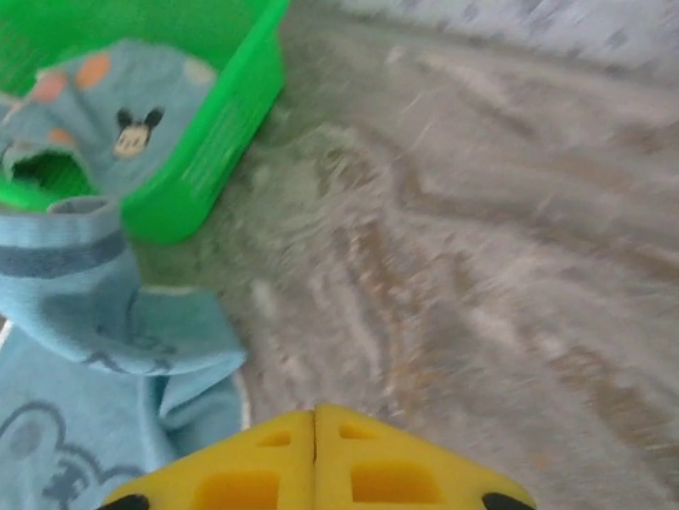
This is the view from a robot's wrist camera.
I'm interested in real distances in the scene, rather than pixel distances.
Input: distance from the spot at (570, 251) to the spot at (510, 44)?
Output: Around 199 mm.
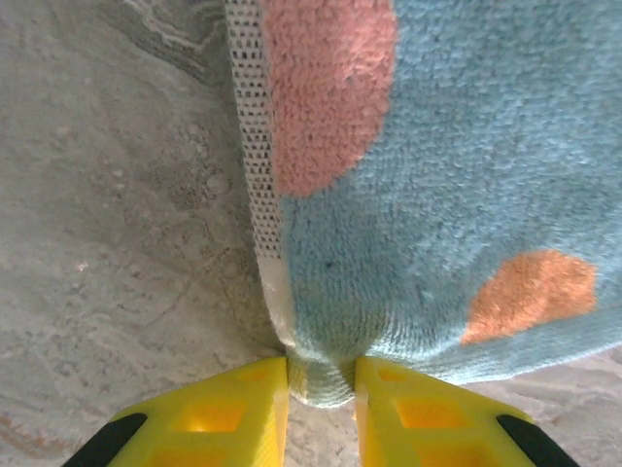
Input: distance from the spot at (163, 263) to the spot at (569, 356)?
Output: Around 111 mm.
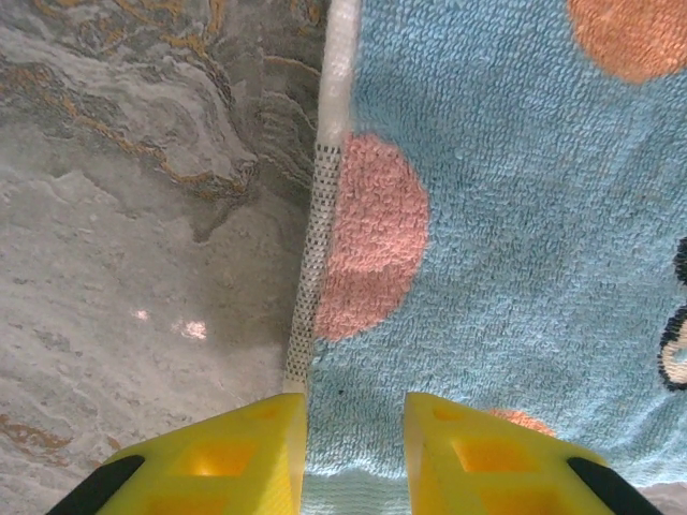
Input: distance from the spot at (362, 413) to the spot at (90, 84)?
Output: Around 97 mm.
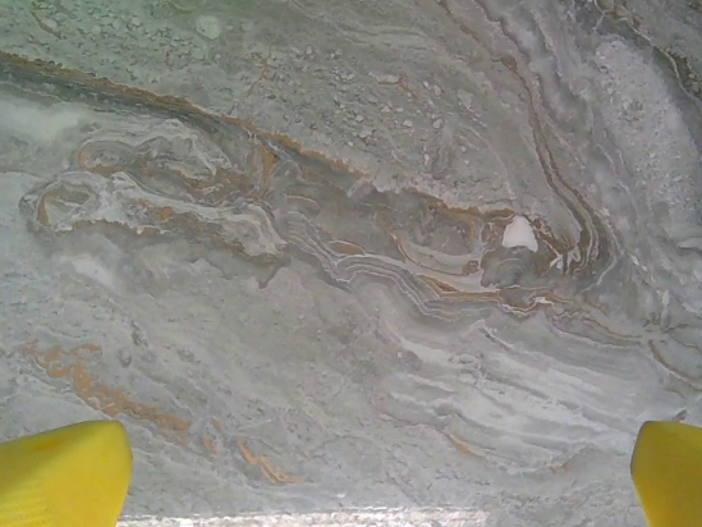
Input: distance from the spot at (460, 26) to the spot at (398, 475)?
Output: Around 226 mm.
